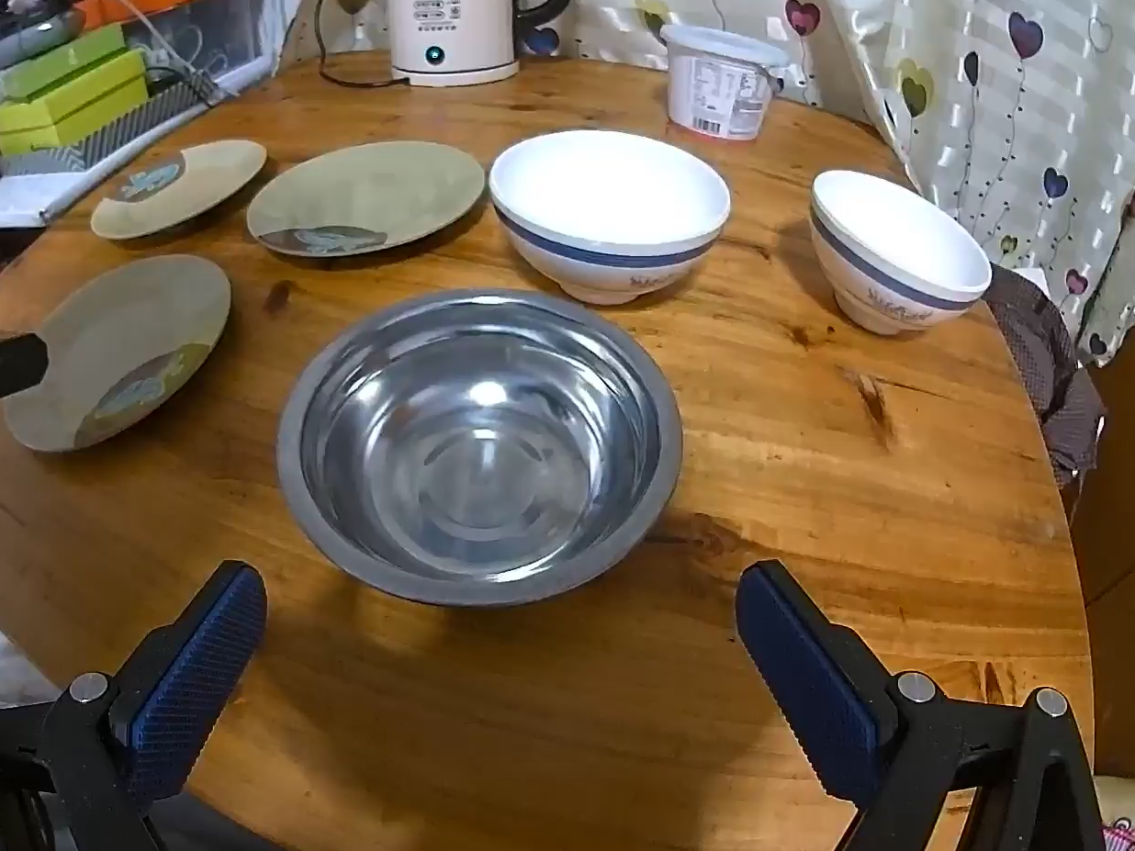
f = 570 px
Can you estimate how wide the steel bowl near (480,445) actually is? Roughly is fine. 13 centimetres
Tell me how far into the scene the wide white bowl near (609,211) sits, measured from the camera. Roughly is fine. 28 centimetres
